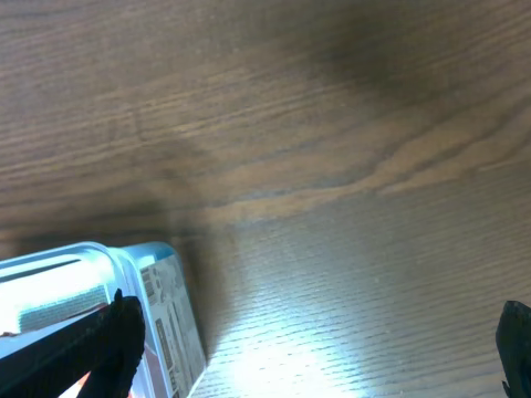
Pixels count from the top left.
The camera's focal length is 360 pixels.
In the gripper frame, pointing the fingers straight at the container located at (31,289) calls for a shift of 0.18 metres to the left and 0.07 metres down.
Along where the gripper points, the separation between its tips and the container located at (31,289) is 0.10 metres.
